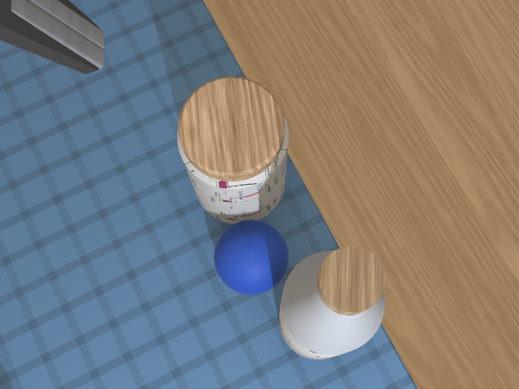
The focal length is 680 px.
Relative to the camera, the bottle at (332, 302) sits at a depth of 304 mm.
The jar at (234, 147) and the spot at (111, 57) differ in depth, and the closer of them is the jar at (234, 147).
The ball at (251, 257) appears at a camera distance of 486 mm.
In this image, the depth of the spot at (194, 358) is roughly 523 mm.
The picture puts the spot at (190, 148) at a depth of 428 mm.
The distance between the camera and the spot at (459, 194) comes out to 1461 mm.
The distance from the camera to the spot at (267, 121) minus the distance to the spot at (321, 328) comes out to 67 mm.
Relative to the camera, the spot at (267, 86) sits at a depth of 1533 mm.
